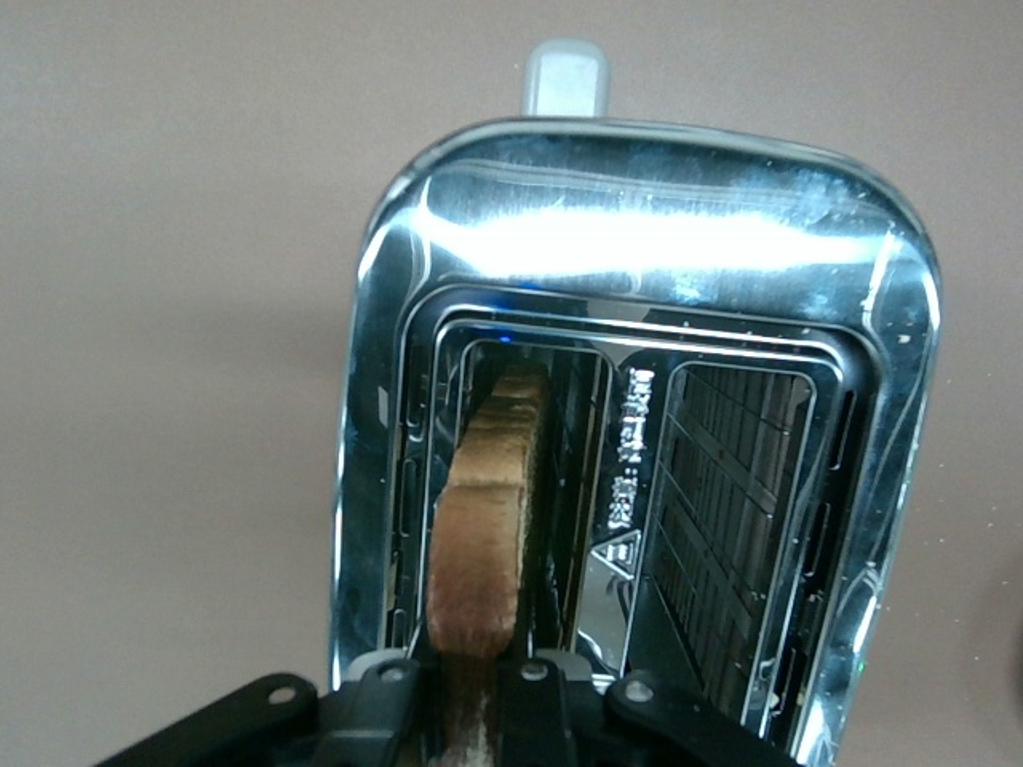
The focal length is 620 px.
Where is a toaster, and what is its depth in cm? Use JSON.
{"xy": [720, 294], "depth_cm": 14.9}
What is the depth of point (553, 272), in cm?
14.8
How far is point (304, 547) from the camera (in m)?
0.36
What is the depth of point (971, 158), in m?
0.32
